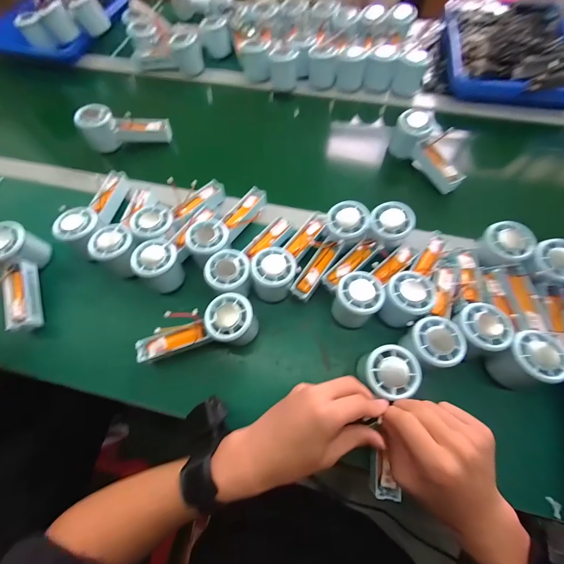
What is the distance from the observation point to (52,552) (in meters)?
0.23

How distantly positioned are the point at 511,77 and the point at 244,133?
1.775 ft

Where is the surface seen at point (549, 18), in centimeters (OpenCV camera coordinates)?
(59.6, -58.6, 61.9)

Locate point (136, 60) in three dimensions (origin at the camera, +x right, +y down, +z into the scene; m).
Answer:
(-0.325, -0.497, 0.623)

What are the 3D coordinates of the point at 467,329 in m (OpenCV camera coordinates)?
(0.212, 0.054, 0.316)

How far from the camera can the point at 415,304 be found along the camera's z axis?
1.082ft

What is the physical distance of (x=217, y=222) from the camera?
395 millimetres

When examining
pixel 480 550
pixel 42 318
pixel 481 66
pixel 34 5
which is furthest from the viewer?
pixel 34 5

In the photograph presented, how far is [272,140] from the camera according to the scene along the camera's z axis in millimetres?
672

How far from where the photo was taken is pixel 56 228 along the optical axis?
0.39 meters

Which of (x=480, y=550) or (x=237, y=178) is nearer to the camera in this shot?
(x=480, y=550)

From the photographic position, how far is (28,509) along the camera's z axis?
0.37 metres

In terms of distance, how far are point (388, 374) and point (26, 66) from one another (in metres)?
1.14

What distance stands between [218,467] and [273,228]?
11.74 inches

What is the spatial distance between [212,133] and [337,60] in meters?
0.31

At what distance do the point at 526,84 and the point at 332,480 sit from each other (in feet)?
2.54

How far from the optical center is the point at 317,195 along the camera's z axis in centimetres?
67.4

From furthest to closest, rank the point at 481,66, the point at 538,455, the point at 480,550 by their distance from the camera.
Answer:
the point at 481,66 > the point at 538,455 > the point at 480,550

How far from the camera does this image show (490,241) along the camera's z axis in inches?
14.38

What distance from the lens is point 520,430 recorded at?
32.6cm

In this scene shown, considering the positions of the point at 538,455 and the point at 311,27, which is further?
the point at 311,27

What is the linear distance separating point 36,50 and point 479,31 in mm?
999
